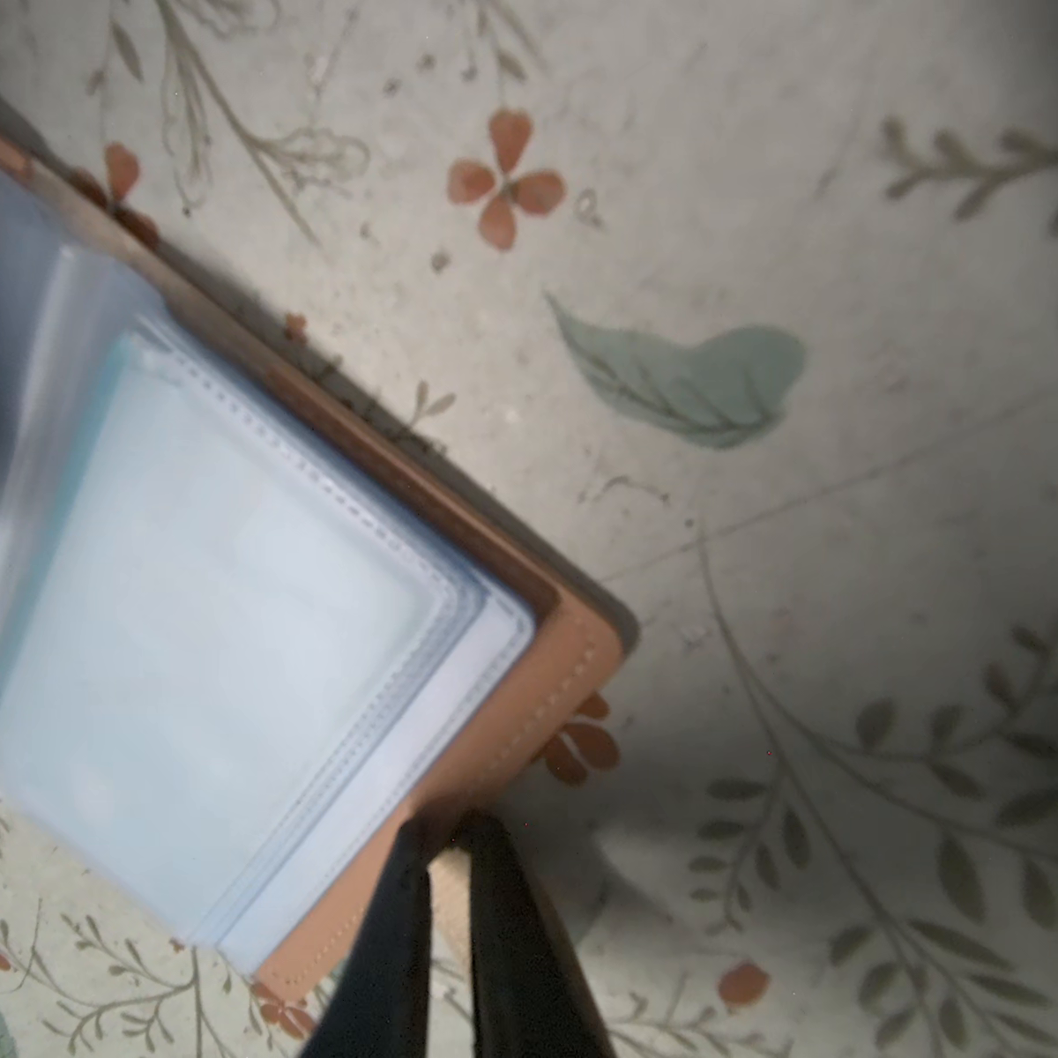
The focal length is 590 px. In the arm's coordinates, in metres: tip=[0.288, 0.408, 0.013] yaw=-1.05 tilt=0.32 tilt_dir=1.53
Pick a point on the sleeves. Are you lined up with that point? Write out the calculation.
Sleeves: pixel (234, 597)
Where the gripper would land: (461, 855)
Offset right in the image ≈ -0.034 m
Offset up in the image ≈ 0.040 m
Image right, in the arm's axes = (cos(yaw), sin(yaw)) = (cos(-1.05), sin(-1.05)) = (0.498, -0.867)
Image up, in the arm's axes = (-sin(yaw), cos(yaw)) = (0.867, 0.498)
Move = offset right · image right + offset up · image up = -0.034 · (0.498, -0.867) + 0.040 · (0.867, 0.498) = (0.018, 0.049) m
Target = tip + move = (0.288, 0.408) + (0.018, 0.049) = (0.306, 0.457) m
Distance to move = √(0.018² + 0.049²) = 0.052 m
Lined up (within 0.02 m)? 0.052 ≥ 0.02, so no
